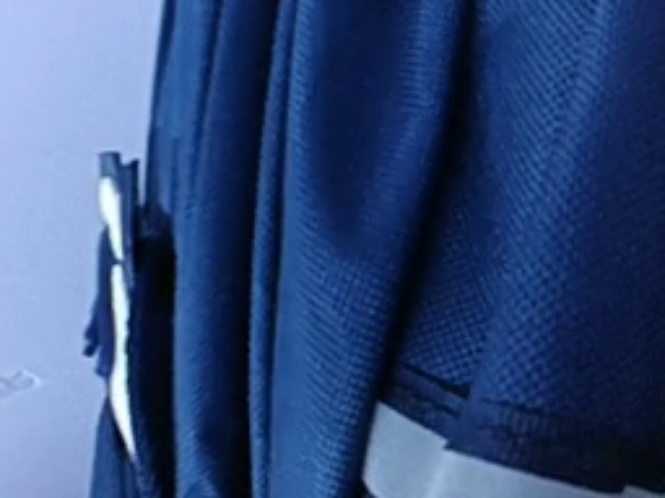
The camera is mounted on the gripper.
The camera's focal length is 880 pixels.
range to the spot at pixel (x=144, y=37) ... 630 millimeters
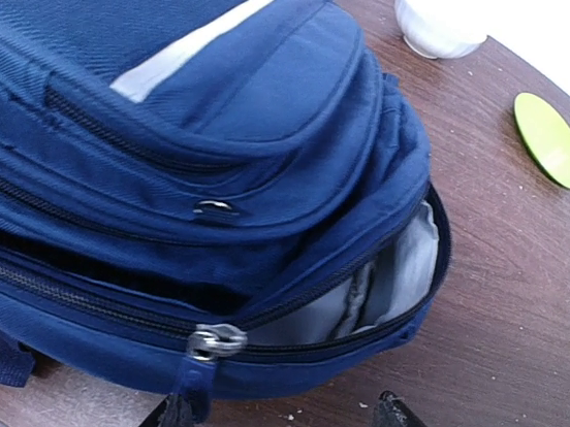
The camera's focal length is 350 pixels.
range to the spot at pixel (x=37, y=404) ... 169 millimeters
